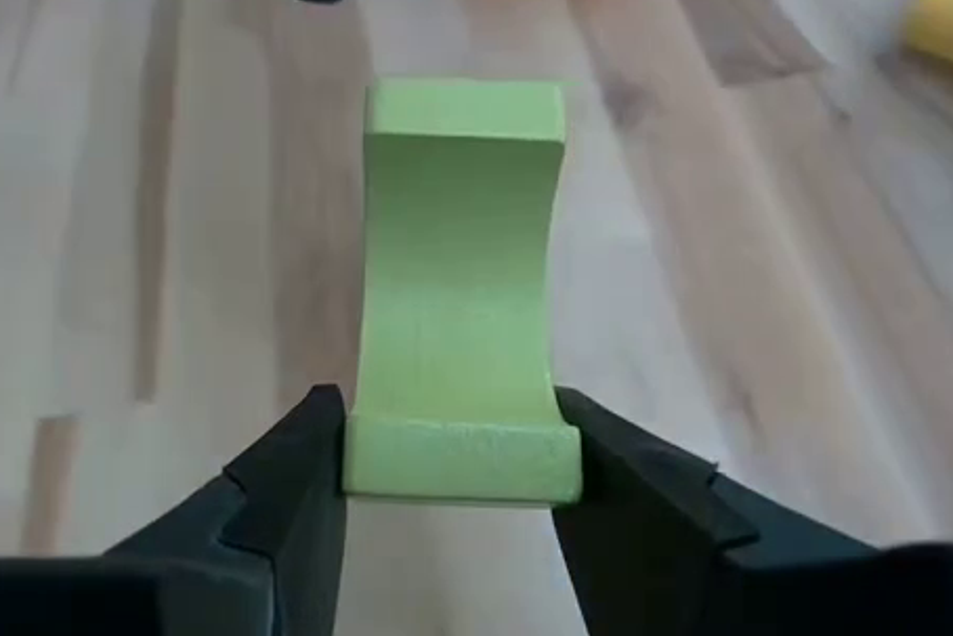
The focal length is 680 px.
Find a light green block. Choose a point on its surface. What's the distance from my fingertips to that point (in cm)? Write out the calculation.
Where the fingertips would meet: at (452, 415), depth ≈ 10.9 cm
Light green block: at (460, 435), depth ≈ 8.5 cm
Ahead = object depth - fingertip depth = 8.5 - 10.9 = -2.4 cm
Right of the fingertips ≈ -0.1 cm
Down from the fingertips ≈ -0.1 cm
Total distance = √(ahead² + right² + down²) = √((-2.4)² + (-0.1)² + (-0.1)²) = 2.4 cm
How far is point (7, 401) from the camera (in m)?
0.24
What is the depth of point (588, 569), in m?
0.09
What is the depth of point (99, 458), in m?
0.23
